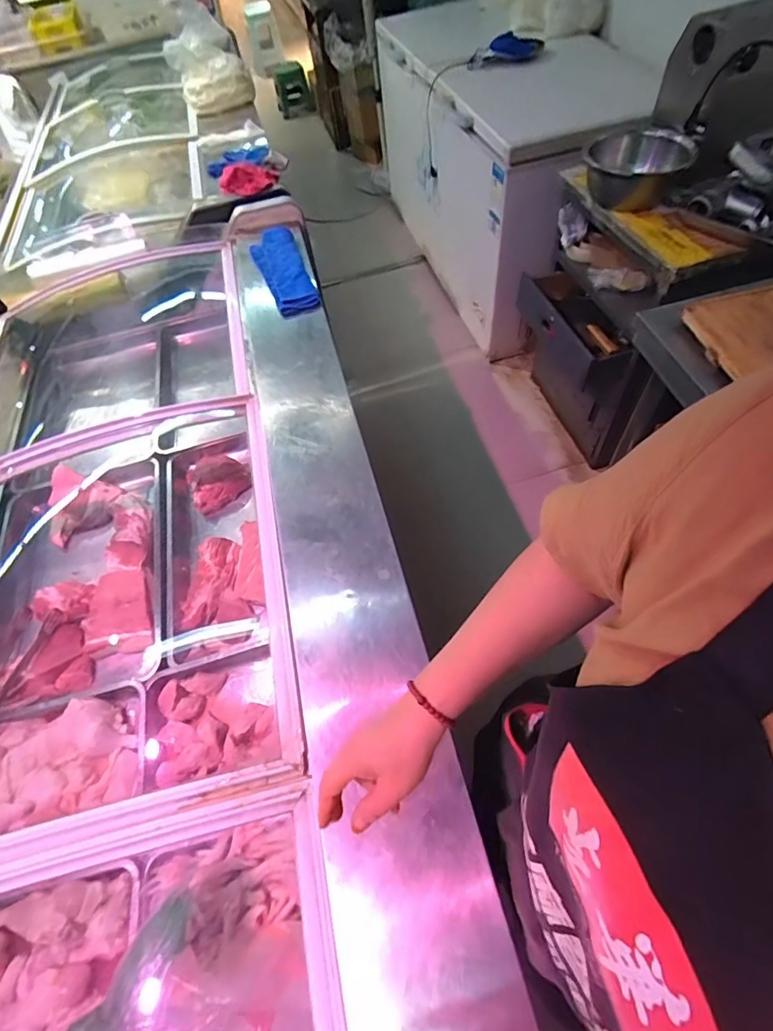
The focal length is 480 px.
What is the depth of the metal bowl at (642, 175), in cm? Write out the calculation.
Opposite edges: (584, 154), (697, 154)
Actual size ≈ 31.4 cm
Size in the image = 697 - 584 = 113 px
Distance from the camera = focal length * actual size / size in the image = 480 * 31.4 / 113 = 133.4 cm
